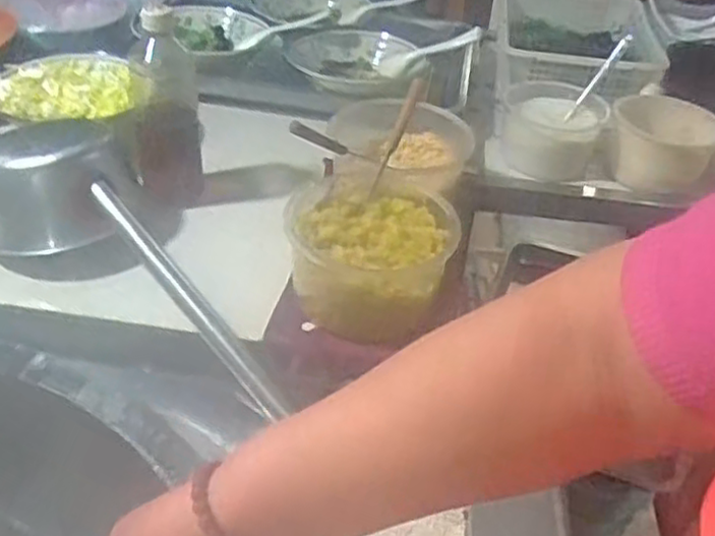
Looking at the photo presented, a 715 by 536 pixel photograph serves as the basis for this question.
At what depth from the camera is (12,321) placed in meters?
0.662

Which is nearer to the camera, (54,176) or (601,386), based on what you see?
(601,386)

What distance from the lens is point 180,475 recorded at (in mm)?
536

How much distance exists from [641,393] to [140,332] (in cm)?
47.0

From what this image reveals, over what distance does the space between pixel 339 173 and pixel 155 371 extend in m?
0.259

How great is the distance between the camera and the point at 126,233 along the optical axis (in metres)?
0.663

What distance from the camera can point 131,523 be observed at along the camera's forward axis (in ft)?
1.298

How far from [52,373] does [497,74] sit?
0.766 metres

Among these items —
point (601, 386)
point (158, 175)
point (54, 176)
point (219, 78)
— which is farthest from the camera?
point (219, 78)

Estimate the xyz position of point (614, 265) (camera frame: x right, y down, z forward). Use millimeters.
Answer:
(118, -1, 330)

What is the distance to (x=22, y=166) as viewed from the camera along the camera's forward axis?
0.655 meters

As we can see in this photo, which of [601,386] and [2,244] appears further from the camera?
[2,244]

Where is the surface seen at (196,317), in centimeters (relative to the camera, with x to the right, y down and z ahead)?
(-14.1, 4.4, 64.1)

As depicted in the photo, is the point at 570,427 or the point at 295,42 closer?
the point at 570,427

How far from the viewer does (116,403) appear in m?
0.579

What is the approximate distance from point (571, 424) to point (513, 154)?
651 millimetres

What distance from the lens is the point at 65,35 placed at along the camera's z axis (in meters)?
1.005

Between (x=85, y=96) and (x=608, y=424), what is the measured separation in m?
0.741

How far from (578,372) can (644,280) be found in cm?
5.0

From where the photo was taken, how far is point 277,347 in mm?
644

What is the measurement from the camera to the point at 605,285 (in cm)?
32.6

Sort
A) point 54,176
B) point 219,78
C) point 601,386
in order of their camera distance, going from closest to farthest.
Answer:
point 601,386, point 54,176, point 219,78

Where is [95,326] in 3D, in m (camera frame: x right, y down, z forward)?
(-0.238, 0.053, 0.664)
